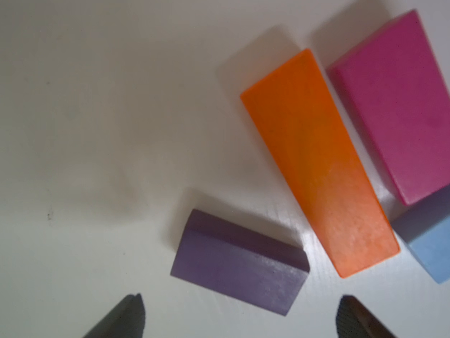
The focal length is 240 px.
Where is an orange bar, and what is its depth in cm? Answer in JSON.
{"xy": [290, 104], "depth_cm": 8.6}
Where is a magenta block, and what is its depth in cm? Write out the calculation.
Position in the image: (388, 80)
Edge pixels: (369, 37), (448, 184)
Apparent span = √((448 - 369)² + (184 - 37)²) = 167 px
Real span ≈ 6.1 cm
Distance from the camera = focal length · real span / apparent span = 240 · 6.1 / 167 = 8.8 cm
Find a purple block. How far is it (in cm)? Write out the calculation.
Position in the image: (228, 258)
Edge pixels: (180, 241), (302, 285)
Apparent span = √((302 - 180)² + (285 - 241)²) = 130 px
Real span ≈ 5.8 cm
Distance from the camera = focal length · real span / apparent span = 240 · 5.8 / 130 = 10.7 cm
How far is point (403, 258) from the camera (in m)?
0.120
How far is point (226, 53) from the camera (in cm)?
9.4
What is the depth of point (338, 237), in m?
0.103
